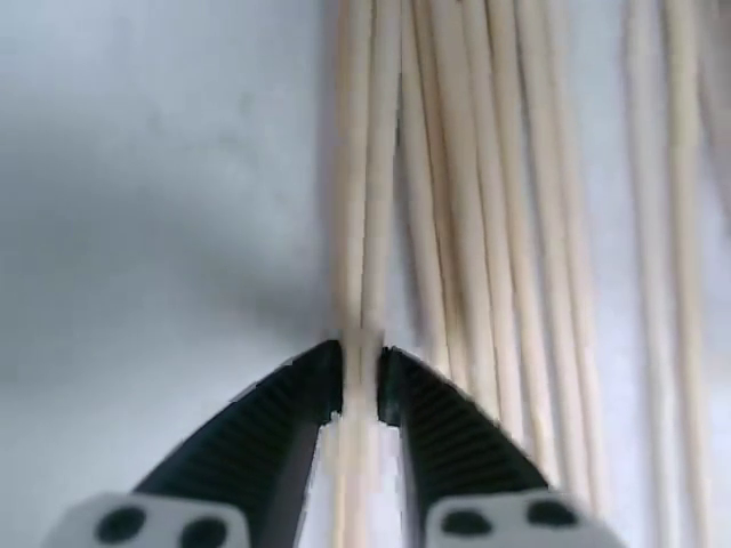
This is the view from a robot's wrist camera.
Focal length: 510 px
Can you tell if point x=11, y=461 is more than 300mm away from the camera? No.
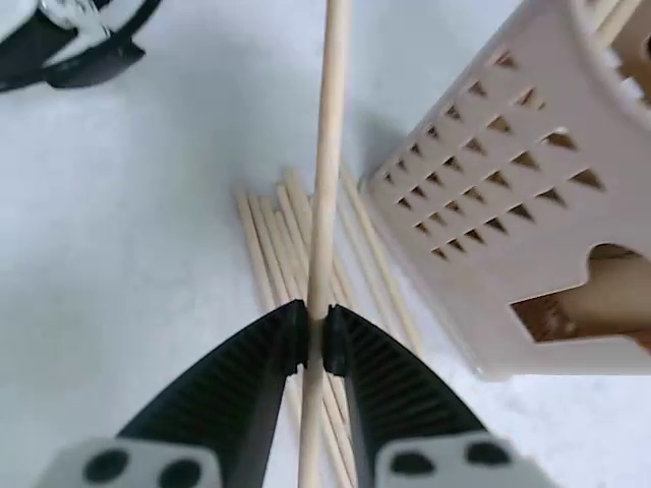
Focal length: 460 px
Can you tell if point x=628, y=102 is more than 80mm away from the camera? Yes.
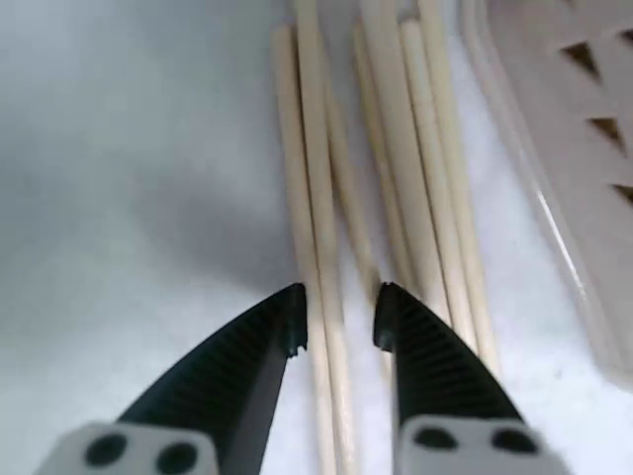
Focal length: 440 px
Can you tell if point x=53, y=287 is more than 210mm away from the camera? No.
